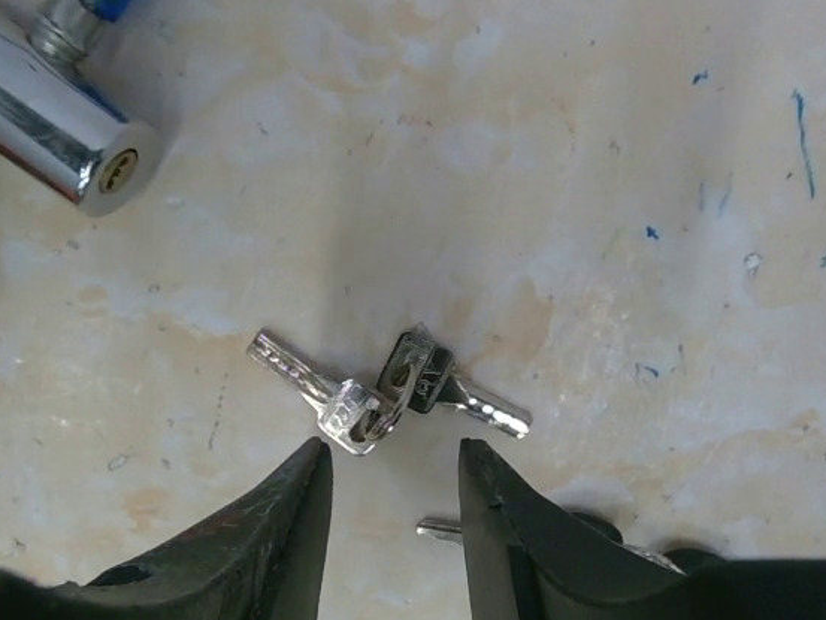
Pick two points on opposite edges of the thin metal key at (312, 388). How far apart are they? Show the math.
True size ~ 4.0 cm
Edge pixels: (250, 347), (383, 435)
Size in pixels = sqrt((383 - 250)**2 + (435 - 347)**2) = 159 px
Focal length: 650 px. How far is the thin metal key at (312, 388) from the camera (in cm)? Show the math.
Distance = focal length * true size / size in pixels = 650 * 4.0 / 159 = 16.4 cm
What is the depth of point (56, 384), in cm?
16.8
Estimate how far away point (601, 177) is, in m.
0.15
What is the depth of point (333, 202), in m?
0.15
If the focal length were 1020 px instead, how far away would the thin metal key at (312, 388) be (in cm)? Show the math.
Distance = focal length * true size / size in pixels = 1020 * 4.0 / 159 = 25.7 cm
